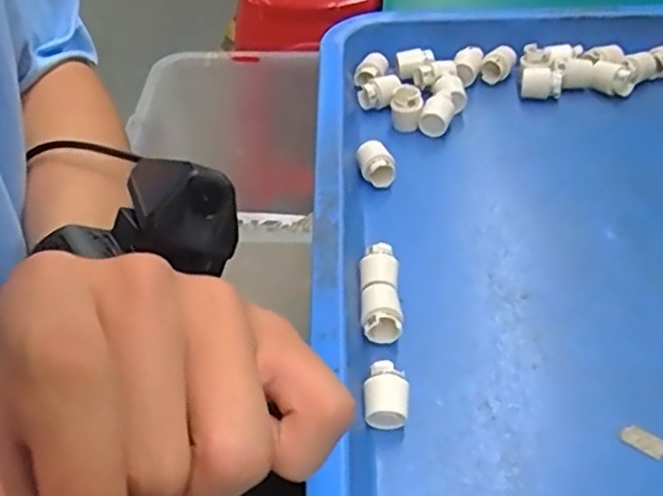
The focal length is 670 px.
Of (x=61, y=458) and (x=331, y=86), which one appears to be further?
(x=331, y=86)

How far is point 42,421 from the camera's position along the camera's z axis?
12.4 cm

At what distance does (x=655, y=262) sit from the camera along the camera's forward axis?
368mm

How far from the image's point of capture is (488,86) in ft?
1.67

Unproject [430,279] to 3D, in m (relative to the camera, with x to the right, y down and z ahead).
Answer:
(0.056, 0.018, 0.379)

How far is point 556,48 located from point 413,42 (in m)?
0.10

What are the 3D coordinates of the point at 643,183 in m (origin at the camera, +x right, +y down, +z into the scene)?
(0.194, -0.040, 0.428)

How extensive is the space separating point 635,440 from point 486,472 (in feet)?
0.22

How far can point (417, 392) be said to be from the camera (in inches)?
12.83

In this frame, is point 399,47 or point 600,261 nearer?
point 600,261

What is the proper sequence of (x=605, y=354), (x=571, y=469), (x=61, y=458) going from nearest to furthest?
(x=61, y=458) < (x=571, y=469) < (x=605, y=354)

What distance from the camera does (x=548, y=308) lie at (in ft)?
1.17

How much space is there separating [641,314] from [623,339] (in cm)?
2.0

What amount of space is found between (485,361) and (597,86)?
0.26 metres

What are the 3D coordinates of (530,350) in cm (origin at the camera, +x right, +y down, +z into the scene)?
(10.0, 5.1, 33.7)

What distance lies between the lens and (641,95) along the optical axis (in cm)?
50.3

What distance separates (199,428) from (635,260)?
293mm

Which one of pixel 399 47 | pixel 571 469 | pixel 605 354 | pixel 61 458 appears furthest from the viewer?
pixel 399 47

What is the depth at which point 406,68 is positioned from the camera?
0.50 metres

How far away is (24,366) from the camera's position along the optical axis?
0.413ft

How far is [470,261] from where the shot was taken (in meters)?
0.39

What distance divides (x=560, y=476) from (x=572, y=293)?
0.350ft
